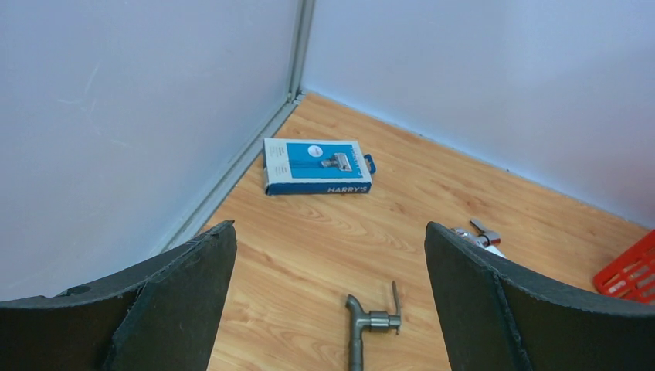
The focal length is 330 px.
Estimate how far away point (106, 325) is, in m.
0.064
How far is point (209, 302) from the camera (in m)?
0.116
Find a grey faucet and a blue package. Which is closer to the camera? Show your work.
Grey faucet: at (376, 320), depth ≈ 45.3 cm
Blue package: at (310, 166), depth ≈ 60.8 cm
Compare the depths: 45.3 < 60.8
Answer: grey faucet
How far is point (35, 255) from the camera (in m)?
0.312
